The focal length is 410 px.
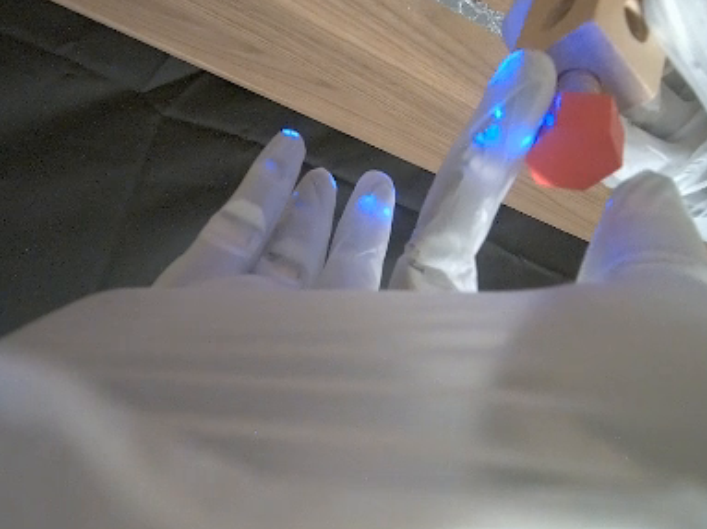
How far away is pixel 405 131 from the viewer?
464 mm

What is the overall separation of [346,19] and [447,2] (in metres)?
0.082

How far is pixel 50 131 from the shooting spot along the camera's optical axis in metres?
0.421

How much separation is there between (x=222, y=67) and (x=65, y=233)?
229mm

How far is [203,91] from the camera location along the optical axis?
1.524 feet

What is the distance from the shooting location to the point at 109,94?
1.438 ft

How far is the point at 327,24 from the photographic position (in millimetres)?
329

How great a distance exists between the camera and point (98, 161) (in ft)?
1.421

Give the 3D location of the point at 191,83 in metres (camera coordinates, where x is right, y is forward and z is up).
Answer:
(-0.184, 0.461, 0.190)

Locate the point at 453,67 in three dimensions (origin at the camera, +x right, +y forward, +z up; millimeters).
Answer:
(82, 336, 152)

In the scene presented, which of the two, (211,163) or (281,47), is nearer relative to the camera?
(281,47)

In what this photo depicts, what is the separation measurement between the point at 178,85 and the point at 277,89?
0.113 metres

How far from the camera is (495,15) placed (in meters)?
0.274

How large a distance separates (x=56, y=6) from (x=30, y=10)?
0.024 meters

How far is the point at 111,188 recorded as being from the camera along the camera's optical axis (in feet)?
1.431

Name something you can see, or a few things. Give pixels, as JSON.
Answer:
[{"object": "red-headed screw", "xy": [573, 137]}]

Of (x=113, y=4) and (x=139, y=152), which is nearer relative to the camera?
(x=113, y=4)
